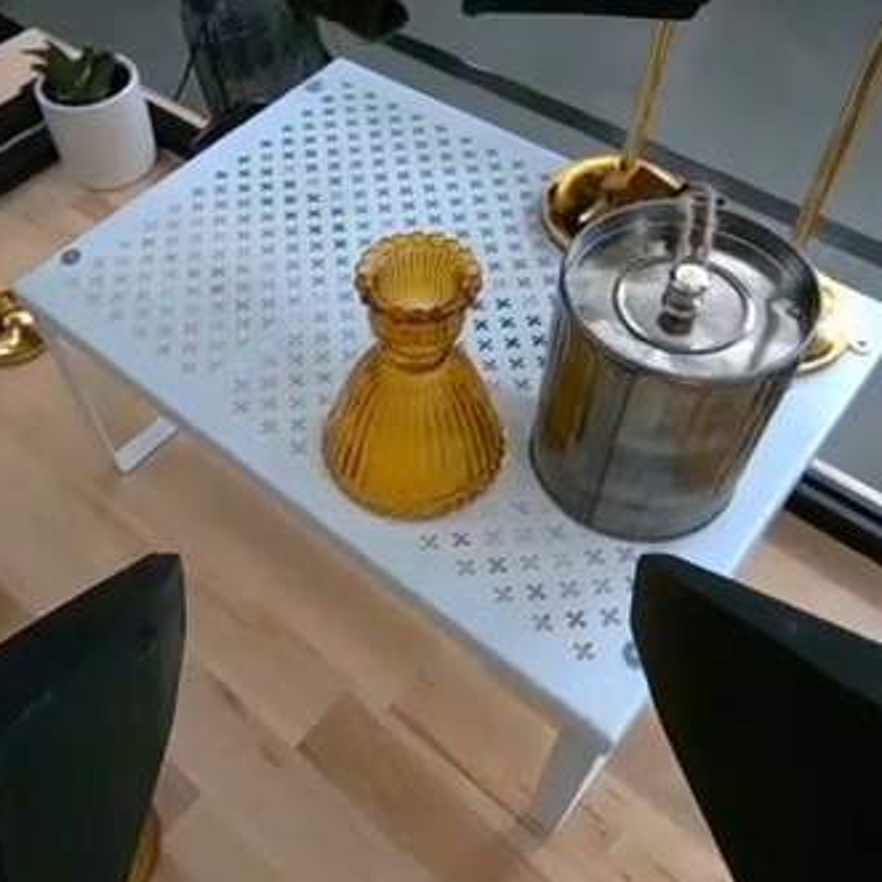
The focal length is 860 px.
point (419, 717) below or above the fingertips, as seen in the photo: Below.
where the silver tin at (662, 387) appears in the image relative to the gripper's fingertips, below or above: Above.
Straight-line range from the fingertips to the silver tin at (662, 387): 16.1 cm.
